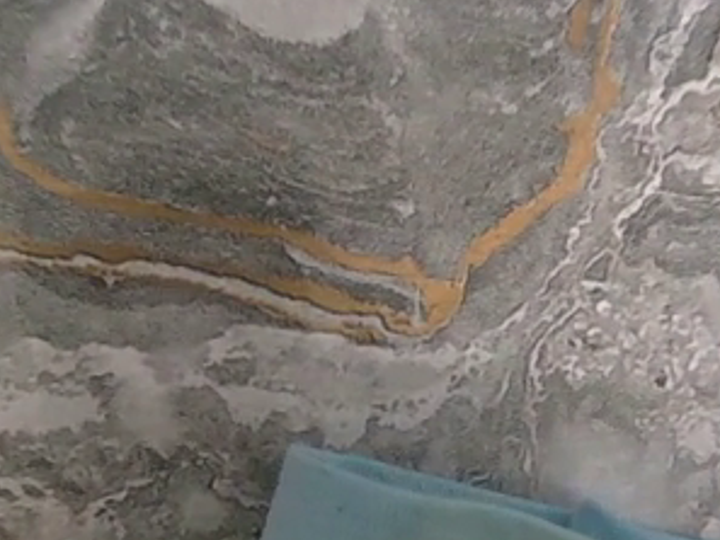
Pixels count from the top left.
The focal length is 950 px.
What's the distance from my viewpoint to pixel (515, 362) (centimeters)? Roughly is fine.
10 cm.

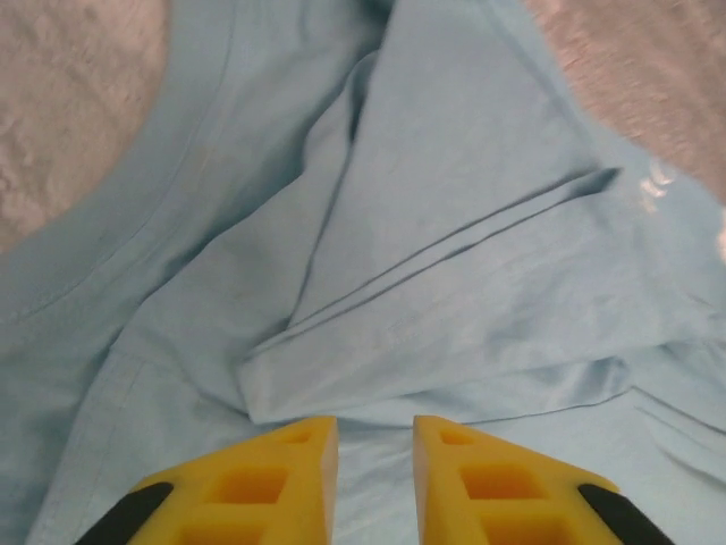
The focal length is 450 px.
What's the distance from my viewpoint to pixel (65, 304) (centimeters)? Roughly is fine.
14 cm.

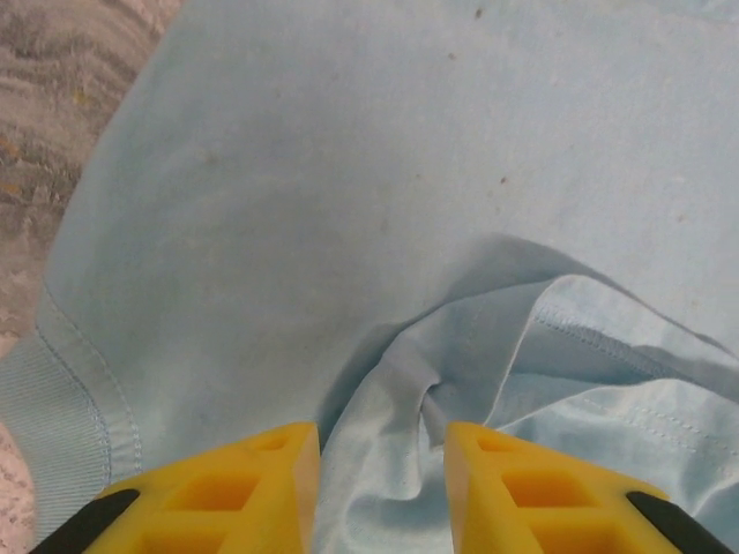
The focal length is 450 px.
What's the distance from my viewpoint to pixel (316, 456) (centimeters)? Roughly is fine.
9 cm.

